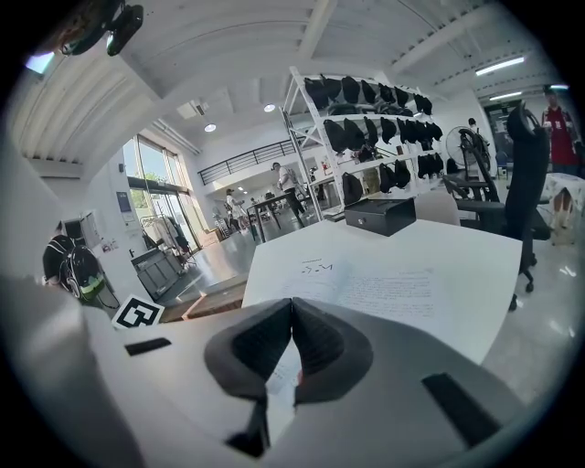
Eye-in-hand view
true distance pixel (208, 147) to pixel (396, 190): 7.17 meters
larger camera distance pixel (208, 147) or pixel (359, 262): pixel (208, 147)
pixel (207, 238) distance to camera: 4.71 meters
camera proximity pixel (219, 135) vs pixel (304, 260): pixel (304, 260)
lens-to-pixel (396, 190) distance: 1.05 meters
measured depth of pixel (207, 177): 5.57 meters
